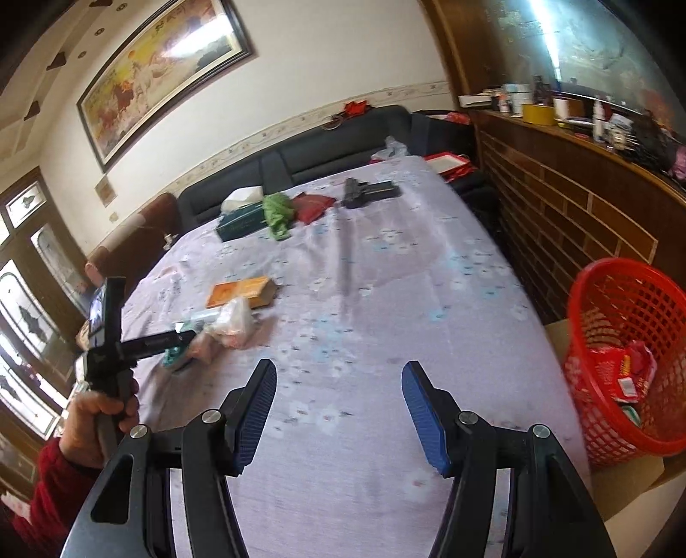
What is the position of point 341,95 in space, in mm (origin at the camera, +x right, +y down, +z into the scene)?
(25, -1298, 1346)

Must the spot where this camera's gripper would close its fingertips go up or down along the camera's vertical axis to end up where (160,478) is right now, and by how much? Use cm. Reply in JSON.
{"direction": "down", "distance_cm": 1.7}

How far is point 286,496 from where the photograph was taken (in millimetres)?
162

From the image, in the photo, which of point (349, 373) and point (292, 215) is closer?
point (349, 373)

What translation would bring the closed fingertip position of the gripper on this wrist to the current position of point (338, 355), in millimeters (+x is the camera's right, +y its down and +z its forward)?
(-1, 22, 126)

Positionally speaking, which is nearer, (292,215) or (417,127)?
(292,215)

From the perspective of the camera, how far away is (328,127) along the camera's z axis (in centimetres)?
136.6

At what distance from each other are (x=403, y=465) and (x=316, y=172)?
5.111 feet

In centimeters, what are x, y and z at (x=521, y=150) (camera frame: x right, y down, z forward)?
(57.4, -45.6, 58.2)

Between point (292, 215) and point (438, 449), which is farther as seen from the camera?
point (292, 215)

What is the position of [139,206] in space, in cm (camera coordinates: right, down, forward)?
(-195.2, -88.7, 193.4)

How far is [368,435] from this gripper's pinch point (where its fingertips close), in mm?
94

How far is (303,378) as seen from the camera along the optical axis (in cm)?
24.7

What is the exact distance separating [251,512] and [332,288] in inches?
10.51

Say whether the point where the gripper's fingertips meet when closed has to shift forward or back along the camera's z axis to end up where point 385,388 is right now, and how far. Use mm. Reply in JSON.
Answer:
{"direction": "forward", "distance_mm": 82}

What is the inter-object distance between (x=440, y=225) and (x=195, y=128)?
2.06 meters

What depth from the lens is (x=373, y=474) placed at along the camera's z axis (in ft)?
0.52

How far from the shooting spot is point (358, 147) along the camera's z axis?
1.35m

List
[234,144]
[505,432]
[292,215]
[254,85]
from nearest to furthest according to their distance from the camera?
1. [505,432]
2. [292,215]
3. [254,85]
4. [234,144]

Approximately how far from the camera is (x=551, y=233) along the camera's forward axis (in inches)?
22.31

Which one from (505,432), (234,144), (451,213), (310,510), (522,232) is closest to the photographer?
(505,432)

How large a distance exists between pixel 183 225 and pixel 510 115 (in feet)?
6.97

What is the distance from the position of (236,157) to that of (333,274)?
1812 mm

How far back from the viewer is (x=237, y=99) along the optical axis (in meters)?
1.36

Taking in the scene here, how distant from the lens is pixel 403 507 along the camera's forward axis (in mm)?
134

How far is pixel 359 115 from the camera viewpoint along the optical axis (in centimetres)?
132.1

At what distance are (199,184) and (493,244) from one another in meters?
2.00
